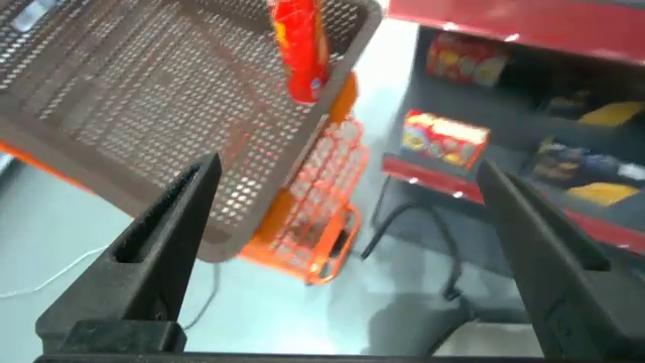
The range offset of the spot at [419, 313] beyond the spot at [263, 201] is 76 cm.
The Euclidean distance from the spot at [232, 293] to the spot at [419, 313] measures 64 cm.
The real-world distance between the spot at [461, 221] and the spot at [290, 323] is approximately 66 cm.
